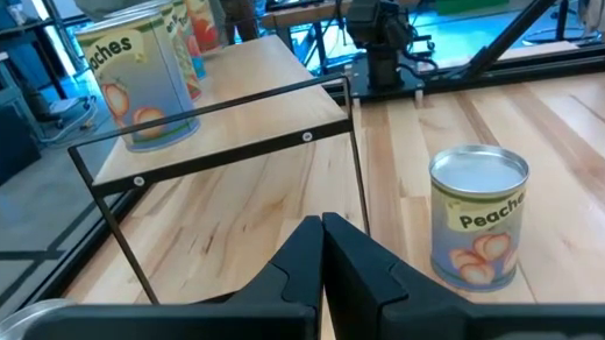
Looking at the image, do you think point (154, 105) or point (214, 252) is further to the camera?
point (214, 252)

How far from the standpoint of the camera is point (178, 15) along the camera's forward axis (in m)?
0.42

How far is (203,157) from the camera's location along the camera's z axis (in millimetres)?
277

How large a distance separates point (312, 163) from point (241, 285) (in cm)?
22.1

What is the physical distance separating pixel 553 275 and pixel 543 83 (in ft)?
1.38

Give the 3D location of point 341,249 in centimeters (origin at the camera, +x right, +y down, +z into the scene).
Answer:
(0.8, 1.7, 8.2)

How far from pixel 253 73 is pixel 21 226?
231.4cm

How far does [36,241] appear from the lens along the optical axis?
192.6 centimetres

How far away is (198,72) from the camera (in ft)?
1.51

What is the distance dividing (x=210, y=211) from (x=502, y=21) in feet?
11.62

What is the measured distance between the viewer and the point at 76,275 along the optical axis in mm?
409

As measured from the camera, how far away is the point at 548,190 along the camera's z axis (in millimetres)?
399

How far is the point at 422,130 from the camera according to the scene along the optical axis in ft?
1.81

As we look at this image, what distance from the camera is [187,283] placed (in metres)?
0.37

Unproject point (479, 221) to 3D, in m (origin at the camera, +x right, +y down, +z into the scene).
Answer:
(0.126, 0.037, 0.274)

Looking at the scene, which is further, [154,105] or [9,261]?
[9,261]

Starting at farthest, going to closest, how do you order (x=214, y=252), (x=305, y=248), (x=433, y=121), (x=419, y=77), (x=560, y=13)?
(x=560, y=13), (x=419, y=77), (x=433, y=121), (x=214, y=252), (x=305, y=248)

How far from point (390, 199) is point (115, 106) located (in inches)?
11.72

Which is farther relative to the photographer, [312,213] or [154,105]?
[312,213]

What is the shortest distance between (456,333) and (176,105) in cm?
28.8

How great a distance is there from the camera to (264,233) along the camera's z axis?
42.0cm

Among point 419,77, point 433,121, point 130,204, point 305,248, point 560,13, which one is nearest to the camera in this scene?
point 305,248

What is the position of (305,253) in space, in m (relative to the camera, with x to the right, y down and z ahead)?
(0.000, 0.017, 0.079)
